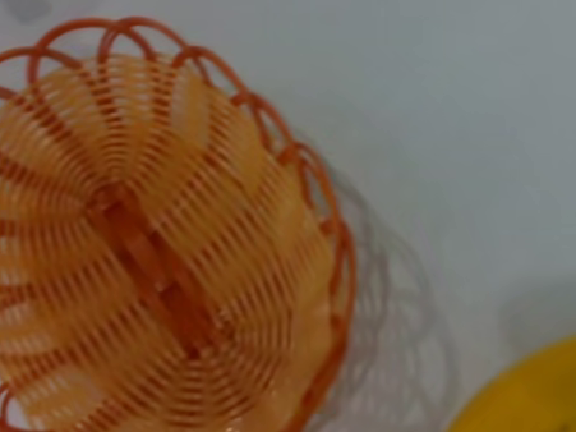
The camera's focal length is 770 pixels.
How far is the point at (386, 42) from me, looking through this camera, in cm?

30.8

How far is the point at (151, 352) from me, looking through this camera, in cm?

26.1

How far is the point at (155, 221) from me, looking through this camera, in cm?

28.7

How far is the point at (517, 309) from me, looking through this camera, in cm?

24.8

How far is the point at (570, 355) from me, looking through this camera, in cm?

22.4

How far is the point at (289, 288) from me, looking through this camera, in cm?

26.0

